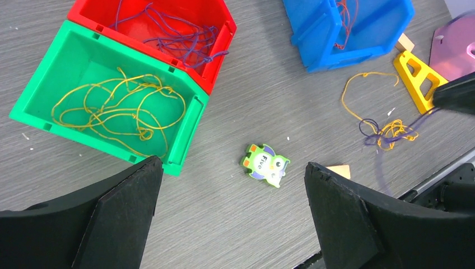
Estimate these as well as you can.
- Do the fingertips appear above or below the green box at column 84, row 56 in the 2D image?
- below
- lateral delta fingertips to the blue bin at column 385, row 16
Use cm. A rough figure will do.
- 25 cm right
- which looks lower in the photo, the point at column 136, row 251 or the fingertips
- the point at column 136, row 251
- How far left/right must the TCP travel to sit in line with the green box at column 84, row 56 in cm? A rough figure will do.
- 19 cm left
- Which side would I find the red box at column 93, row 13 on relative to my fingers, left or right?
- left
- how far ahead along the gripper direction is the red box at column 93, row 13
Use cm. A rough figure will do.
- 21 cm
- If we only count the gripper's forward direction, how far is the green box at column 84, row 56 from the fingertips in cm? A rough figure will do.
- 20 cm
